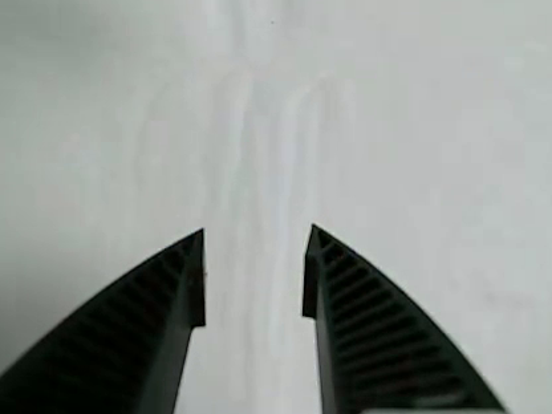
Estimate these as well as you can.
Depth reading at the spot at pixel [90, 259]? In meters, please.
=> About 0.233m
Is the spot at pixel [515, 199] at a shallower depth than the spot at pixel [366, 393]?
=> No
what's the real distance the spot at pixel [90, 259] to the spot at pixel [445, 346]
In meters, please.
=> About 0.169m
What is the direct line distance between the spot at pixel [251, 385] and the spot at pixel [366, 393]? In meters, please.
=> About 0.168m
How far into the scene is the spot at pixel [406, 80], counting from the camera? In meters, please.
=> About 0.210m
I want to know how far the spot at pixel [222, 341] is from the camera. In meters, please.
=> About 0.242m
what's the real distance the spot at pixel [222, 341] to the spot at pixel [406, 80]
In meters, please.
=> About 0.123m
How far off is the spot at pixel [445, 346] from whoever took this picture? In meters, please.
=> About 0.096m
